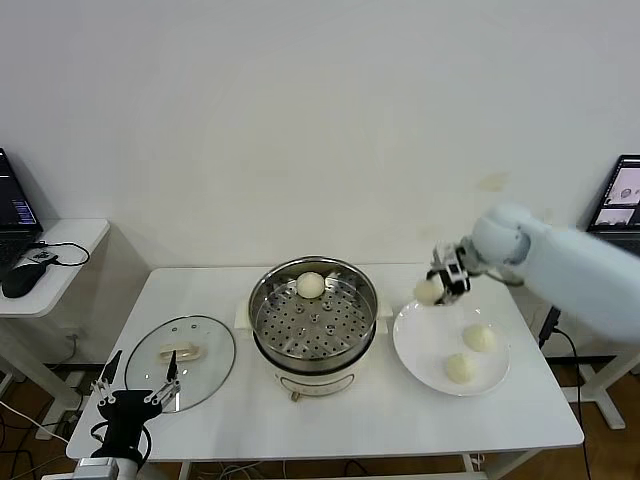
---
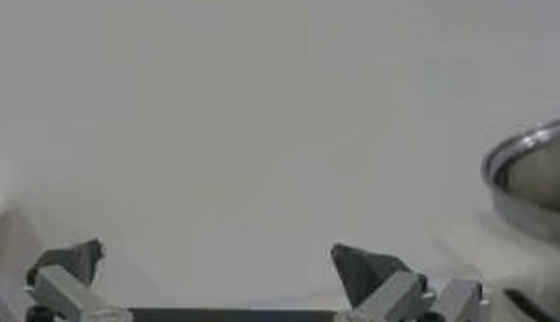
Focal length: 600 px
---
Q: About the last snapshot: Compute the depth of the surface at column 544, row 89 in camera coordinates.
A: 0.706 m
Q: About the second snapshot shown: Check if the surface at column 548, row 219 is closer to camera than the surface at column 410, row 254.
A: yes
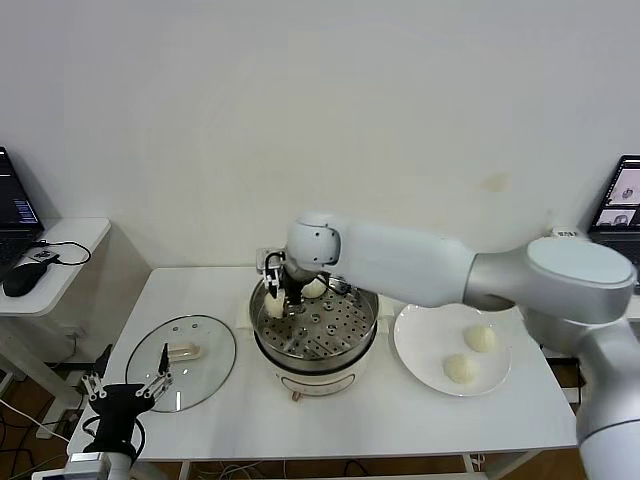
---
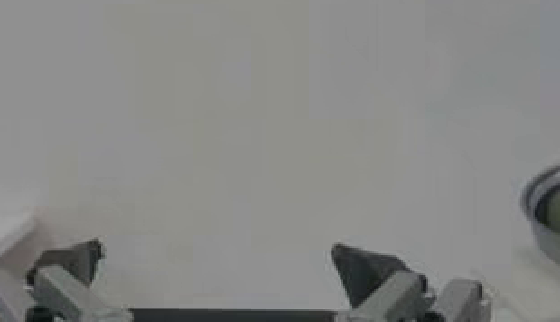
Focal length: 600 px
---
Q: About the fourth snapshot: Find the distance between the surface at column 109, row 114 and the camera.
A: 0.706 m
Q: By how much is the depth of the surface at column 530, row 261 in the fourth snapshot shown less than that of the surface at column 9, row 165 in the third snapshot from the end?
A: 0.319 m
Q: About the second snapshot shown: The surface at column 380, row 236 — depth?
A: 0.739 m
